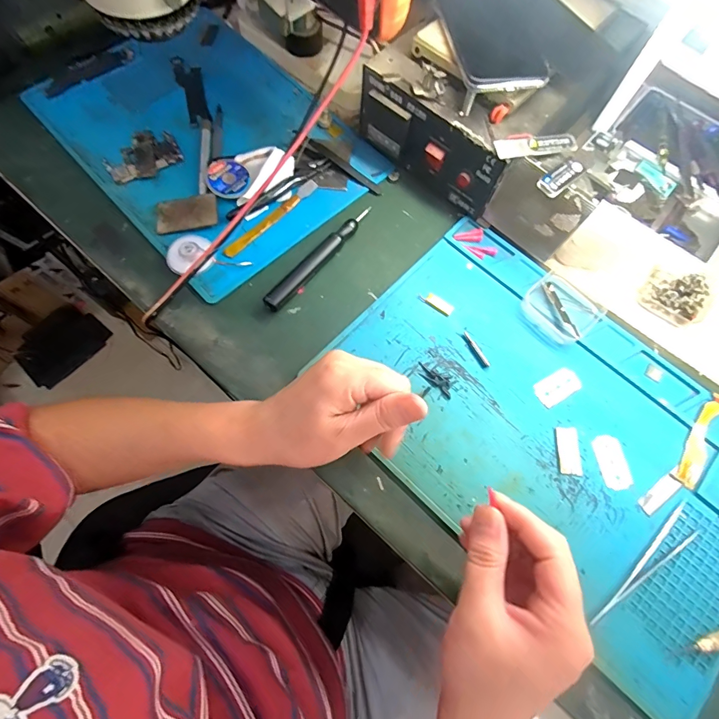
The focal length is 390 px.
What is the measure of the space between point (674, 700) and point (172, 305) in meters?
0.49

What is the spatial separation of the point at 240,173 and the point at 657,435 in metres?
0.46

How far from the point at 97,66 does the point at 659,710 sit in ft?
2.66

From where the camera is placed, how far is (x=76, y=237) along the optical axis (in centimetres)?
38.1

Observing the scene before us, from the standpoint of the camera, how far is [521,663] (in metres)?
0.20

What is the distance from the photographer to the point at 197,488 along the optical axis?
1.666 feet

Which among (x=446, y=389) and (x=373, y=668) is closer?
(x=446, y=389)

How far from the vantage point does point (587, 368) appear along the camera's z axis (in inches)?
13.89

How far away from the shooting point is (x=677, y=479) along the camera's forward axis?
12.81 inches

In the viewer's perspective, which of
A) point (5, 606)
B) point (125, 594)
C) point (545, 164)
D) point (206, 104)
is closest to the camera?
point (5, 606)

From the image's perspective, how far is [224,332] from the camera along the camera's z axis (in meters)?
0.35

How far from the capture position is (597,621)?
0.928ft

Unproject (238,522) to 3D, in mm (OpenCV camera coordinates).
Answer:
(-147, 198, 472)

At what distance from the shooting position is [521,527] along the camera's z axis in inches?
8.98

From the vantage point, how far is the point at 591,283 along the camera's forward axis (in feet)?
1.31

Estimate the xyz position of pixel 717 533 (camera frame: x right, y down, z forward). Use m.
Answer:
(0.287, 0.139, 0.312)

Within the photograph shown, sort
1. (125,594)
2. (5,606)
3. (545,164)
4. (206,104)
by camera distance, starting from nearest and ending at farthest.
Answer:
(5,606)
(125,594)
(545,164)
(206,104)

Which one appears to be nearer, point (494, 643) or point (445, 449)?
point (494, 643)

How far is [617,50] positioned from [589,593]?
0.49 meters

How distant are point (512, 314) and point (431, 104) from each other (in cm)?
20.1

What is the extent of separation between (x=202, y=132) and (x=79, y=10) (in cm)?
20.6

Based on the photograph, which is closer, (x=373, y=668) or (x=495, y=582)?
(x=495, y=582)

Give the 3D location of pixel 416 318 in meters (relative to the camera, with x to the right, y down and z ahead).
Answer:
(0.054, -0.039, 0.367)
